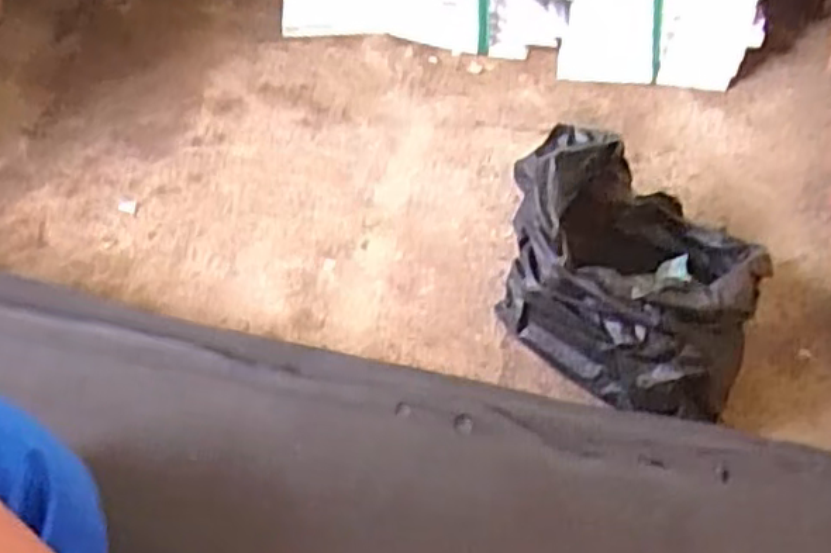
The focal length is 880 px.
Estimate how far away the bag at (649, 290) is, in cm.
58.2
